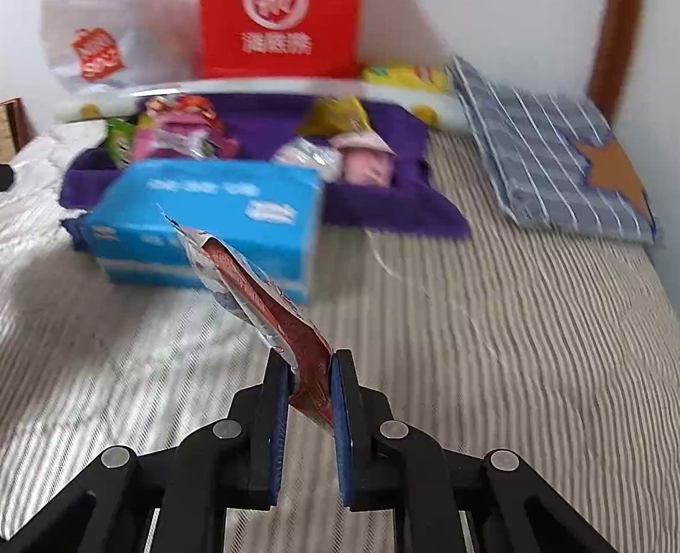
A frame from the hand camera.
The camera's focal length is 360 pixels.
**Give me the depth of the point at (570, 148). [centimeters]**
About 39.3 centimeters.

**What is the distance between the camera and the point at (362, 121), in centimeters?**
About 38.7 centimeters.

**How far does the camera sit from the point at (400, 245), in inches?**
About 11.2 inches.

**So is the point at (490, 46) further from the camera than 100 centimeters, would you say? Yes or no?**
No.

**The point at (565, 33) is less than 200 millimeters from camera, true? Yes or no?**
No.

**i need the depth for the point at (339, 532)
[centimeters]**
About 14.6 centimeters.

